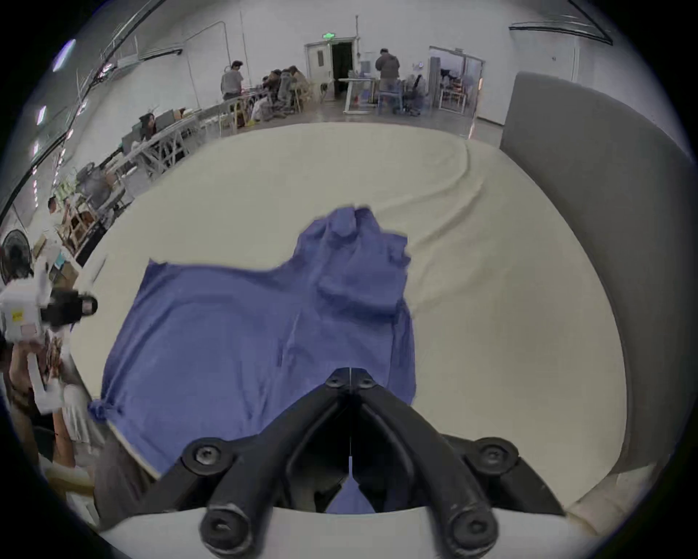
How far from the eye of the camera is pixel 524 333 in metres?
0.238

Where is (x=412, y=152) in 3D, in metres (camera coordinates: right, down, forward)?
(0.223, -0.449, 0.618)

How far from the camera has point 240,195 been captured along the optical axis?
482 millimetres

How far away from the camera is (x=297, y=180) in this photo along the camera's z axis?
50.2 cm

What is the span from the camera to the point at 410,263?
32.1 cm

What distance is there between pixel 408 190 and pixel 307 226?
259mm

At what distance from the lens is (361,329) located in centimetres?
19.9

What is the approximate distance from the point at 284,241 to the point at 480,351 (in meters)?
0.363

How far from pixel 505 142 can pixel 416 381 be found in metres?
1.239

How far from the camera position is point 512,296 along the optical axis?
0.910 feet

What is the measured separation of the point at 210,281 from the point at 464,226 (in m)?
0.498

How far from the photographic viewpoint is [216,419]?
0.188 metres

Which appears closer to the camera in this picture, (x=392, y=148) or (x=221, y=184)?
(x=221, y=184)

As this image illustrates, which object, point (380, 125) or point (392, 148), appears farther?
point (380, 125)

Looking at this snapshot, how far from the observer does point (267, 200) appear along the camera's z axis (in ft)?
1.483

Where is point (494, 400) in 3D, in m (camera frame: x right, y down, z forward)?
(0.186, 0.154, 0.191)

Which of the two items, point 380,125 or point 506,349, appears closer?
point 506,349

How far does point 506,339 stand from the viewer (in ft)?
0.776

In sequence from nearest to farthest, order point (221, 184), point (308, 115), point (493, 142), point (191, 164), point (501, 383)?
point (501, 383)
point (221, 184)
point (191, 164)
point (493, 142)
point (308, 115)

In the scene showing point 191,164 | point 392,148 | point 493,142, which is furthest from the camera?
point 493,142

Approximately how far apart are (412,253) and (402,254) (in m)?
0.020

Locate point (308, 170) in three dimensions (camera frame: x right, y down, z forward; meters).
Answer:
(-0.118, -0.317, 0.537)

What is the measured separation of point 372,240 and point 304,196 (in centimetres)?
22.7
